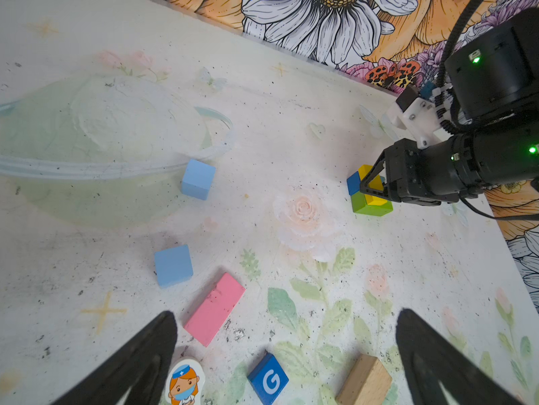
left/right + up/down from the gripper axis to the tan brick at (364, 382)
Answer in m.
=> right 0.086m and down 0.196m
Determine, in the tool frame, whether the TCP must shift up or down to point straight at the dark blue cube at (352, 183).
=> down
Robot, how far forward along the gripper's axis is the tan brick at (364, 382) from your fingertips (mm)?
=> 75mm
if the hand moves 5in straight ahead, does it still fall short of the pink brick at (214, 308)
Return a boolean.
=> false
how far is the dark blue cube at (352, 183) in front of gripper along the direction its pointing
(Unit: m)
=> 0.291m
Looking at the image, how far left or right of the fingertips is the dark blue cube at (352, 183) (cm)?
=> right 11.4cm
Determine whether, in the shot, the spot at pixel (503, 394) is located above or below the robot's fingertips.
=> below
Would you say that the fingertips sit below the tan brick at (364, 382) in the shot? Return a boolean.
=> false
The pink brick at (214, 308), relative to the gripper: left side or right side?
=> left
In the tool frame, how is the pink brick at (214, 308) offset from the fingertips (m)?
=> left 0.073m, down 0.110m and forward 0.096m
